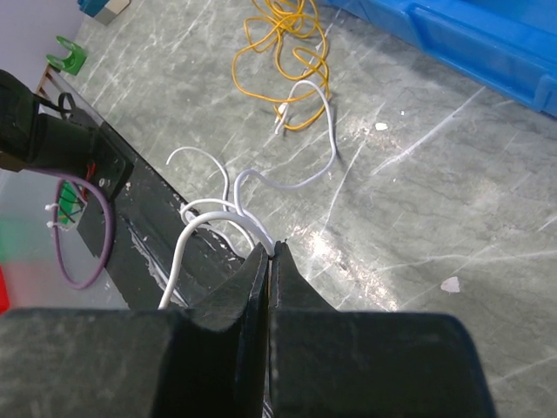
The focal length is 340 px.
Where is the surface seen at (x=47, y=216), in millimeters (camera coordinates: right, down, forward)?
(-345, 13, 491)

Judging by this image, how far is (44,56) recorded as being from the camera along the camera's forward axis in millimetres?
601

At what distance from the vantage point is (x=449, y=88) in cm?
20.5

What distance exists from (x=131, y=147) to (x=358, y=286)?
0.320m

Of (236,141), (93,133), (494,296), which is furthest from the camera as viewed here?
(93,133)

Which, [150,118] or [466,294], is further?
[150,118]

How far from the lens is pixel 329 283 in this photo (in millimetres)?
225

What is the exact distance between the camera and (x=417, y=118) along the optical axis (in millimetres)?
212

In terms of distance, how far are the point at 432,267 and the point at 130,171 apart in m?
0.332

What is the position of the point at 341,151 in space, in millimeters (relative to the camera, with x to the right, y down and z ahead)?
(39, -39, 239)

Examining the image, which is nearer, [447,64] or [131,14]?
[447,64]

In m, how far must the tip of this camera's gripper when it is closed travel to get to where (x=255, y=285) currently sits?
0.055

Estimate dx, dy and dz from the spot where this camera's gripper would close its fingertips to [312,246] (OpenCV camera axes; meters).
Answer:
(0.024, 0.008, 0.088)

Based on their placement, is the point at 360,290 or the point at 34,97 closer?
the point at 360,290

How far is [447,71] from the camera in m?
0.207

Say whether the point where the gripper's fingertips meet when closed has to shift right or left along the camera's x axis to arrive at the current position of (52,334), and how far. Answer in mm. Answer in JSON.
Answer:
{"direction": "left", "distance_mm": 17}

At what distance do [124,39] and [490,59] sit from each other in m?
0.472

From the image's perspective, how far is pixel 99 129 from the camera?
0.448m

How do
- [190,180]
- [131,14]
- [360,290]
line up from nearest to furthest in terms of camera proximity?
[360,290] < [190,180] < [131,14]

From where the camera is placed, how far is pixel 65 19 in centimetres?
59.0

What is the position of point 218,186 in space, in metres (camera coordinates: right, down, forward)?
(-0.059, -0.018, 0.302)

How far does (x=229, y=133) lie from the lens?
1.010ft

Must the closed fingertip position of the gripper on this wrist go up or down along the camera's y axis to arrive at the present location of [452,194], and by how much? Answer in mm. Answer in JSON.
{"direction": "up", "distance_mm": 26}

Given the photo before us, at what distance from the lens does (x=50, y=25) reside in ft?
1.911

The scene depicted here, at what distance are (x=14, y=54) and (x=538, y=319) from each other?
778 millimetres

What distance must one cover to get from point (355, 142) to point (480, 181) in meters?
0.082

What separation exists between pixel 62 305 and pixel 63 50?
46.6 centimetres
